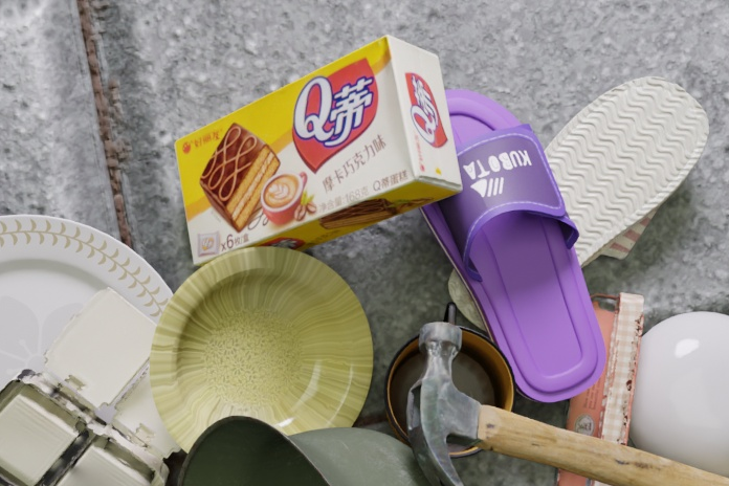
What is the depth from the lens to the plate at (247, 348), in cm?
77.6
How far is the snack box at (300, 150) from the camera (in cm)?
74.3
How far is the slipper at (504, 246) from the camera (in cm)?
74.4
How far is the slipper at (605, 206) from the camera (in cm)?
81.9
